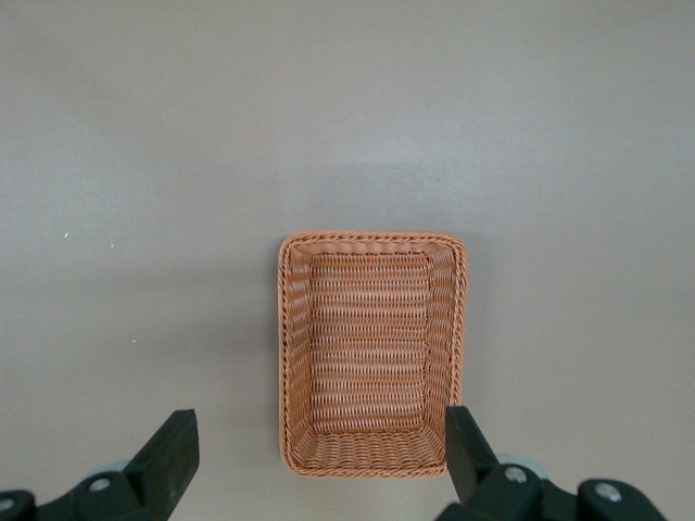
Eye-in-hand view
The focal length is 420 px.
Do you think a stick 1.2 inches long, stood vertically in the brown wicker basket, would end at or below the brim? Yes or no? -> yes
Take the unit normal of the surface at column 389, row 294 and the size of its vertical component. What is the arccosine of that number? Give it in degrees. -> 0
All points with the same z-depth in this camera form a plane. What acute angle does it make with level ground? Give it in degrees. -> 7
